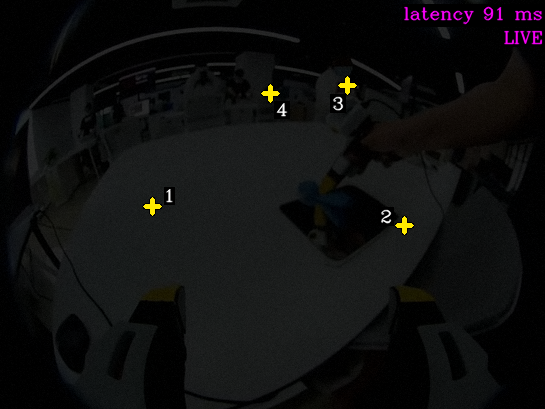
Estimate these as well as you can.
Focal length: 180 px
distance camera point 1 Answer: 0.336m
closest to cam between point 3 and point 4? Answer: point 3
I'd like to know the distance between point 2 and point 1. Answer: 0.571m
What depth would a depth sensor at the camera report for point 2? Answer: 0.337m
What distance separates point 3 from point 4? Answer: 3.607m
